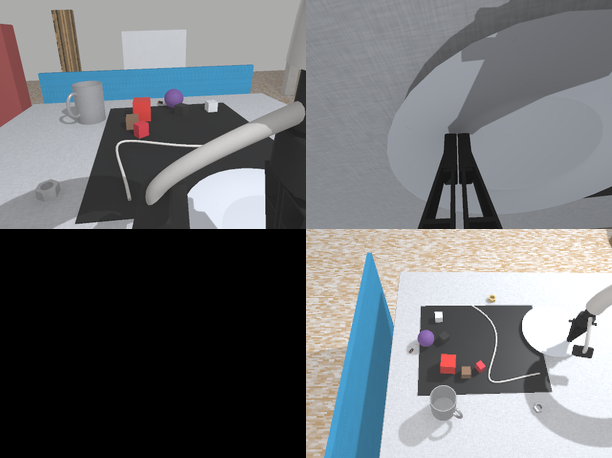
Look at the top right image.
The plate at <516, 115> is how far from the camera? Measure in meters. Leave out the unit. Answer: 0.126
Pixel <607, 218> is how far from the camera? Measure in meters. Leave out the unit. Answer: 0.328
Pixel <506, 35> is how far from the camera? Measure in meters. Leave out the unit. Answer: 0.076
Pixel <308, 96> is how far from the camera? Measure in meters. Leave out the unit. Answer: 0.114
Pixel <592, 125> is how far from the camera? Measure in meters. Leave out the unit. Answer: 0.137
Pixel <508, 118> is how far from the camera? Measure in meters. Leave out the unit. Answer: 0.128
